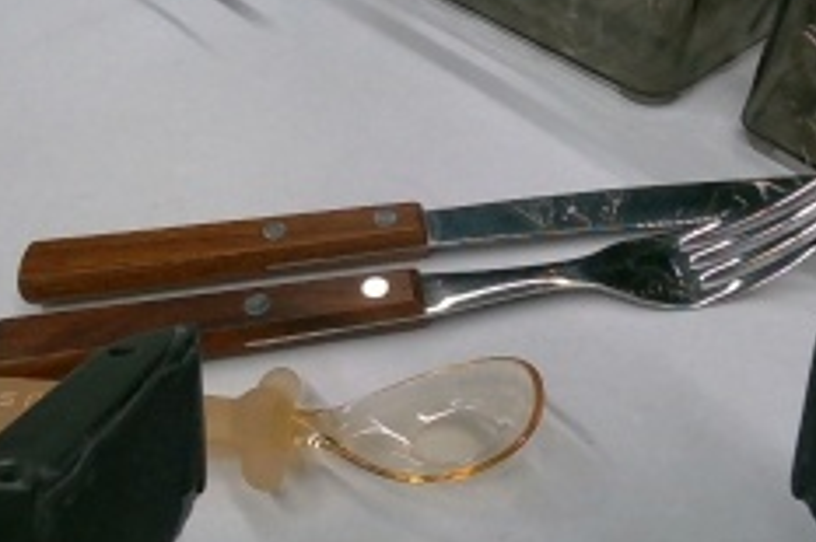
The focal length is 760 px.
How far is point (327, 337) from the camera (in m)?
0.17
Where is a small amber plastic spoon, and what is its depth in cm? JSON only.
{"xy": [436, 421], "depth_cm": 15.7}
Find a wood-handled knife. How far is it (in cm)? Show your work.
Pixel: (222, 253)
Endpoints: (17, 274), (784, 194)
Size in the image = sqrt((784 - 17)**2 + (274 - 194)**2) = 771 px
Actual size ~ 18.8 cm
Depth = focal length * actual size / size in the image = 760 * 18.8 / 771 = 18.5 cm
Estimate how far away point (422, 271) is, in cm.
18.6
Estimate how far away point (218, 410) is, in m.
0.15
